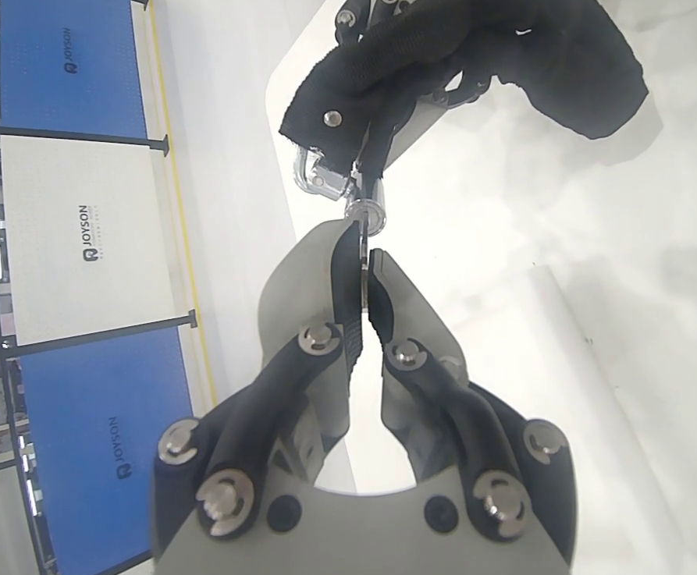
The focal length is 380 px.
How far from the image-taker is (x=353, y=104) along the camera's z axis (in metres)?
0.150

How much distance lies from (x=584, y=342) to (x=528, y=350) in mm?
52

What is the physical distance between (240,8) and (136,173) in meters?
1.613

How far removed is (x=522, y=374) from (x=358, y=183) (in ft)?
0.941

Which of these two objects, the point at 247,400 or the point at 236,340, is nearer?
the point at 247,400

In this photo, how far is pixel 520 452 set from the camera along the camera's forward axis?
0.073m

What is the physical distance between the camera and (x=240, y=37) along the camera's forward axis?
77.43 inches

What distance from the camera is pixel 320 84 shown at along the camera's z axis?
0.479ft

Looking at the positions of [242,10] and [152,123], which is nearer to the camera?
[242,10]

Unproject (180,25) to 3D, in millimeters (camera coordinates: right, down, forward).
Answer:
(-1255, -1940, 2615)

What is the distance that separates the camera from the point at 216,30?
2183 millimetres

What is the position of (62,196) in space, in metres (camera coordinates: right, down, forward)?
(-2.047, -0.643, 2.649)

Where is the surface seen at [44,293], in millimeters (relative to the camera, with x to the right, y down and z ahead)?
(-2046, 45, 2534)

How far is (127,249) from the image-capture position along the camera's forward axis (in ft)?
9.381

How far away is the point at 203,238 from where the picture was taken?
8.877 feet

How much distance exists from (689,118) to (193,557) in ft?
1.164

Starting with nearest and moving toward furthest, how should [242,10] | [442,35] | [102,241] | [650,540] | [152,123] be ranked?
[442,35] < [650,540] < [242,10] < [102,241] < [152,123]

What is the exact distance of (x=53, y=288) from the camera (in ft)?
8.433

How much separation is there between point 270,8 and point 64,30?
2192mm

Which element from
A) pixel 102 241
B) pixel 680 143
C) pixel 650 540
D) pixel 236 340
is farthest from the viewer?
pixel 102 241

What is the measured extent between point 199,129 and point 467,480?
9.616 ft

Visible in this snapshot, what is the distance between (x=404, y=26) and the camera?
0.440 ft

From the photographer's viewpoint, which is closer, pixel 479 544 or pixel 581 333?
pixel 479 544
